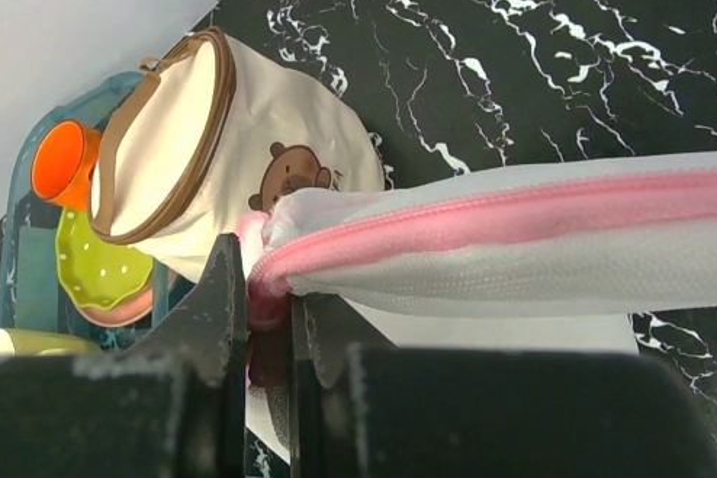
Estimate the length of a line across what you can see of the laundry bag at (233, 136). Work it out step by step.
Real size ≈ 20.5 cm
Edge pixels: (89, 207), (329, 91)
Size in pixels = sqrt((329 - 89)^2 + (207 - 91)^2) = 267 px
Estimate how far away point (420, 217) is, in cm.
10.4
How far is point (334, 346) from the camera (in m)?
0.083
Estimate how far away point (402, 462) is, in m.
0.034
